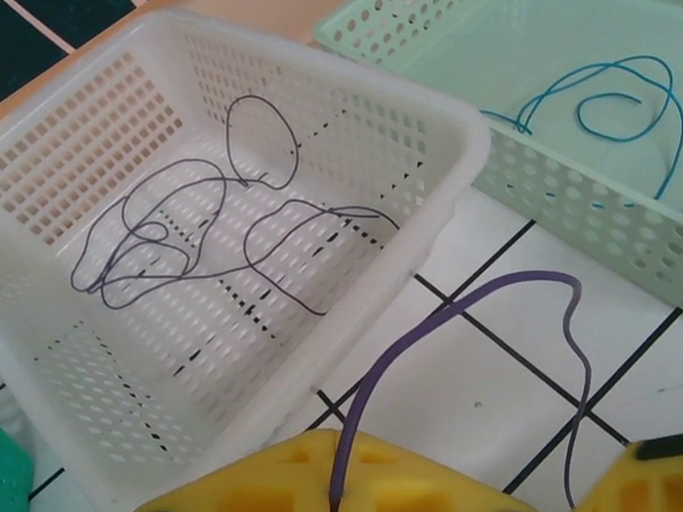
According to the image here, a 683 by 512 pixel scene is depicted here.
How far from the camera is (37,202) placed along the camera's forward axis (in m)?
0.429

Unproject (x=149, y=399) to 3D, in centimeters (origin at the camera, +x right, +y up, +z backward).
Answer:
(-13.1, -9.8, -35.1)

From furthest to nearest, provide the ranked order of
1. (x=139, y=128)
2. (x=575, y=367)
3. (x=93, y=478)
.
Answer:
(x=139, y=128) → (x=575, y=367) → (x=93, y=478)

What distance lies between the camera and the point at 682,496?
0.134 meters

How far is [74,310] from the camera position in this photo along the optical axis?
0.397 m

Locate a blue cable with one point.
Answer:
(616, 95)

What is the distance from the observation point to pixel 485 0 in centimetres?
49.1

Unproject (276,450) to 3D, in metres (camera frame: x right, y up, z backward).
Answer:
(-0.010, -0.031, -0.081)

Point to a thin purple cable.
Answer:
(459,306)

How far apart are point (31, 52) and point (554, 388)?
45.0 cm

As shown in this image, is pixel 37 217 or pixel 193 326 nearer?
pixel 193 326

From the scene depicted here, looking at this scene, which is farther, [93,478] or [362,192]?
[362,192]

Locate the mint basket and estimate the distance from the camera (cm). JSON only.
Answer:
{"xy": [595, 195], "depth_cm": 27.7}

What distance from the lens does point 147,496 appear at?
0.208m

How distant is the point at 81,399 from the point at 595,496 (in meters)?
0.244

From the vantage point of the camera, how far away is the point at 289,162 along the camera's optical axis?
419 millimetres

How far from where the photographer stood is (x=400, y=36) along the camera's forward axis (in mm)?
454

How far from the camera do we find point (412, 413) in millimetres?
304

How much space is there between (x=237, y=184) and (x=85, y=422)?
9.57 inches

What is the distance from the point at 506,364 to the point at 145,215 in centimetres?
31.4
